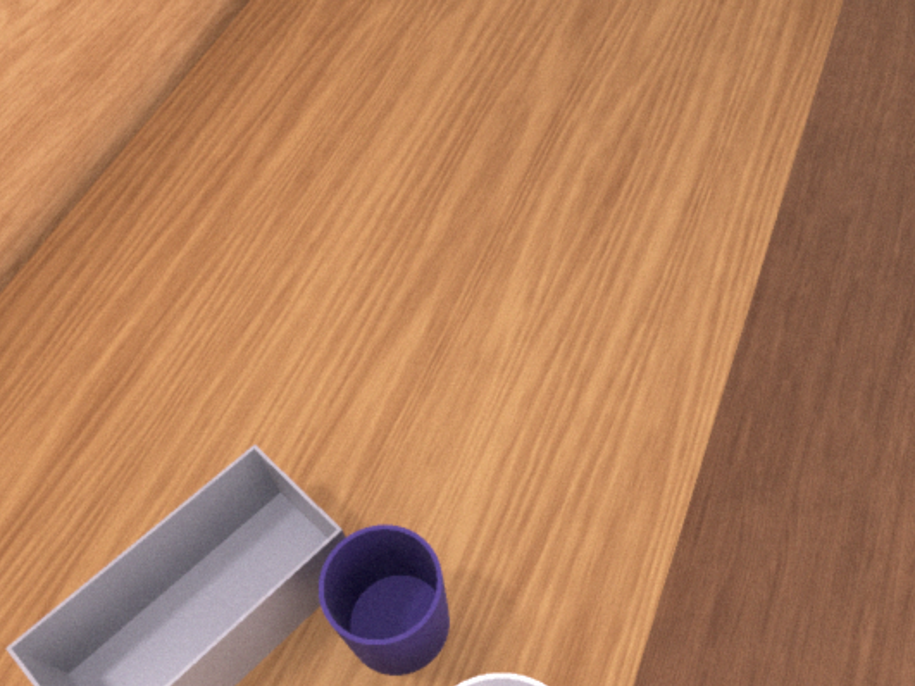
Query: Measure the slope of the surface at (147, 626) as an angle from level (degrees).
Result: 0
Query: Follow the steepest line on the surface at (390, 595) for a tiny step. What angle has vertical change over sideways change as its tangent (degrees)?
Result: 0
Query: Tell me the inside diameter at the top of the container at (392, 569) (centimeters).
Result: 7.6
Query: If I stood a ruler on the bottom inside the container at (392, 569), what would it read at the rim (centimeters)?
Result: 9.5
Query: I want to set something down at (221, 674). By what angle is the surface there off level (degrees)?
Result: 90
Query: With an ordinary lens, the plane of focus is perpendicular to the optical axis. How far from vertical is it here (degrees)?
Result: 56
